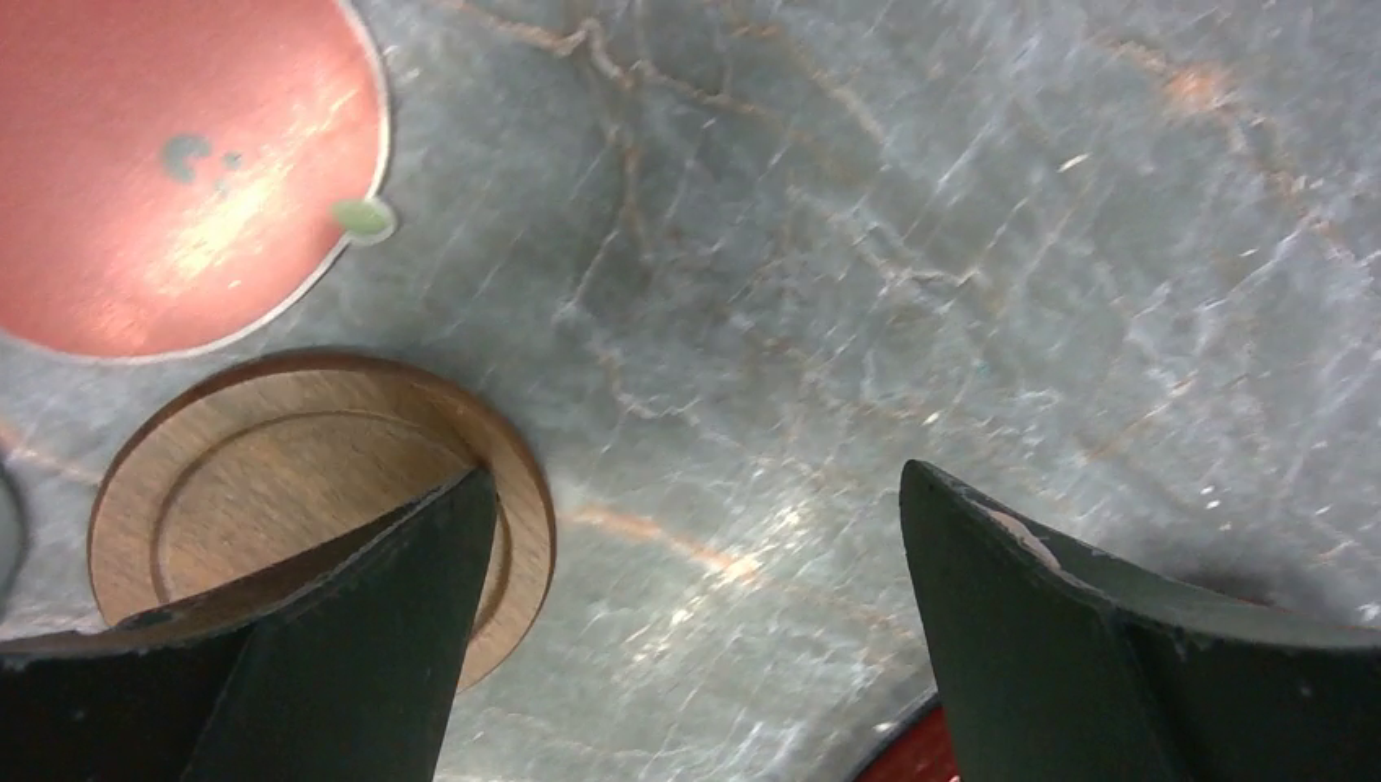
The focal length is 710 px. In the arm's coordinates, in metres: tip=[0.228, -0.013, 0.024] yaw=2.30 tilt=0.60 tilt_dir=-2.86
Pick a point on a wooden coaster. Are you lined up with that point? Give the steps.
Wooden coaster: pixel (310, 491)
Where the gripper would land if it went straight down: (669, 444)
Gap right in the image ≈ -0.077 m
Gap up in the image ≈ 0.001 m
Image right, in the arm's axes = (cos(yaw), sin(yaw)) = (cos(2.30), sin(2.30)) = (-0.666, 0.746)
Image up, in the arm's axes = (-sin(yaw), cos(yaw)) = (-0.746, -0.666)
Move = gap right · image right + gap up · image up = -0.077 · (-0.666, 0.746) + 0.001 · (-0.746, -0.666) = (0.051, -0.058) m
Goal = tip + move = (0.228, -0.013) + (0.051, -0.058) = (0.279, -0.071) m
Distance to move = √(0.051² + (-0.058)²) = 0.077 m
Lined up (within 0.02 m)? 0.077 ≥ 0.02, so no
